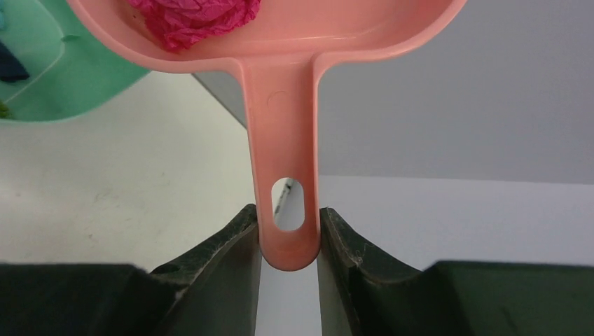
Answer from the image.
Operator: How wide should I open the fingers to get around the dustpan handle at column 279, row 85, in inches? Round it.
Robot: About 1 in.
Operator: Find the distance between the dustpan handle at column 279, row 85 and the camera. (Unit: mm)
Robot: About 113 mm.
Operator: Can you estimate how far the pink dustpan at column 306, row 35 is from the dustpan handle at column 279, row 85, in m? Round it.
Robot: About 0.03 m.
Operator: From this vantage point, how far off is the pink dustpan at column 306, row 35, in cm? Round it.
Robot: About 13 cm.
